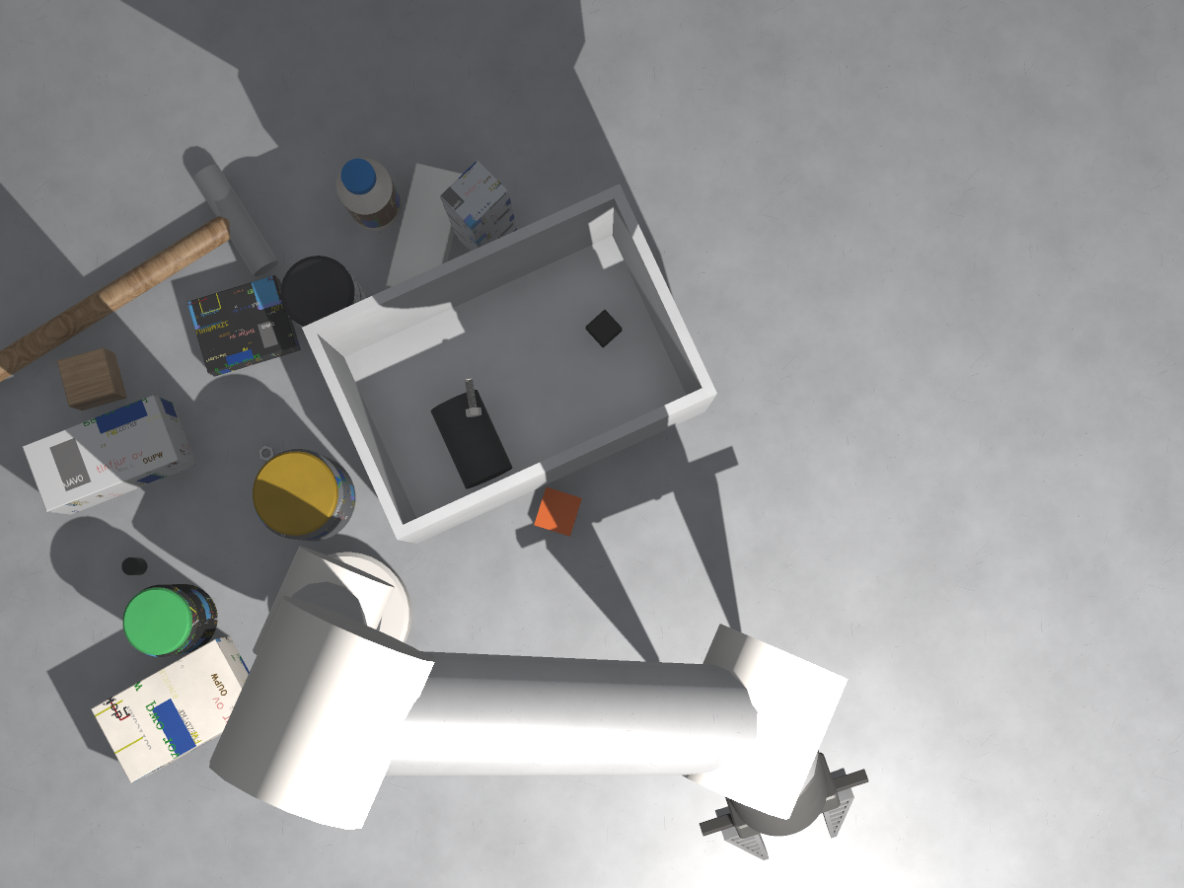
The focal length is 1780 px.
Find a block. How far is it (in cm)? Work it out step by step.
Position in the image: (423, 226)
Endpoints: (400, 224), (452, 237)
Size in the image = sqrt((452 - 400)^2 + (237 - 224)^2) = 54 px
True size: about 5.0 cm
Depth = focal length * true size / size in the image = 1780 * 5.0 / 54 = 164.8 cm
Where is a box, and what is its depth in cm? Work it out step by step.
Position in the image: (109, 455)
Endpoints: (36, 484), (181, 427)
Size in the image = sqrt((181 - 36)^2 + (484 - 427)^2) = 156 px
True size: about 13.9 cm
Depth = focal length * true size / size in the image = 1780 * 13.9 / 156 = 158.6 cm
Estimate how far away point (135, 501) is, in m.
1.683
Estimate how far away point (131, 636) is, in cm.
156.2
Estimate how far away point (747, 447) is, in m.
1.685
